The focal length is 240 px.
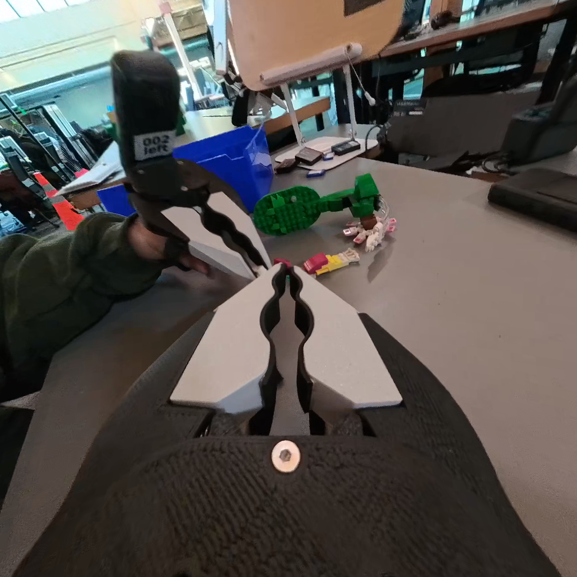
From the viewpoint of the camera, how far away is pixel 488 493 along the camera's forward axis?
0.158 ft

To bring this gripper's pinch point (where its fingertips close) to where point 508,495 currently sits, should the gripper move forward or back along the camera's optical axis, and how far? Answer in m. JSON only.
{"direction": "back", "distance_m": 0.032}

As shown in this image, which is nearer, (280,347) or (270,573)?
(270,573)

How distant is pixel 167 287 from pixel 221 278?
0.080m

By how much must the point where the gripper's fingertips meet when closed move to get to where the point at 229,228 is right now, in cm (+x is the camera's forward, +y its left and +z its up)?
(7.6, 5.6, 4.3)

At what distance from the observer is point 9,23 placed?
3.944 meters

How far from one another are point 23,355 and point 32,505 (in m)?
0.180

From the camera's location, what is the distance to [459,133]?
1.390 feet

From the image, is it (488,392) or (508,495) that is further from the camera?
(488,392)

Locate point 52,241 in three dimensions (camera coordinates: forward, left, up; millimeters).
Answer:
(277, 270, 54)

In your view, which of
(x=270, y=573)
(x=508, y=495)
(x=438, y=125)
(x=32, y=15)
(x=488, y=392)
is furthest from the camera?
(x=32, y=15)

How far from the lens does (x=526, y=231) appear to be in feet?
0.794

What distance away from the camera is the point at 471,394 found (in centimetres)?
15.5

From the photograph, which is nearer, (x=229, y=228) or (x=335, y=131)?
(x=229, y=228)

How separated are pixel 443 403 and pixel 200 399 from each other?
0.065 m

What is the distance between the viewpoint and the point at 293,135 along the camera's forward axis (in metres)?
0.773

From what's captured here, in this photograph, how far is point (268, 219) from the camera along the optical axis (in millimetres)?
331

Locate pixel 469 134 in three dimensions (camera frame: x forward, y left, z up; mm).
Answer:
(410, -307, 261)

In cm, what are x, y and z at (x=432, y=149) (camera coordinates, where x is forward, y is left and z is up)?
(46.9, -27.9, 26.9)

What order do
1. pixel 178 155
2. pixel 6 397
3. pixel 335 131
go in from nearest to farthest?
pixel 6 397 → pixel 178 155 → pixel 335 131

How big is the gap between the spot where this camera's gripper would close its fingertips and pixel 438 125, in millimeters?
503

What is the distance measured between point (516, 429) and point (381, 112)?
2.190 meters

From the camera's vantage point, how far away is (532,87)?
5.682ft

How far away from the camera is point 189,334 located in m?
0.086

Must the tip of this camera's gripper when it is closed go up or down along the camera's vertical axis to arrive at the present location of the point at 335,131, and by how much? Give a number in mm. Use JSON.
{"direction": "up", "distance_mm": 438}

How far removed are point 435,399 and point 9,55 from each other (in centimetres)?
733.5

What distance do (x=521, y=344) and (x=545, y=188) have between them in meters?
0.190
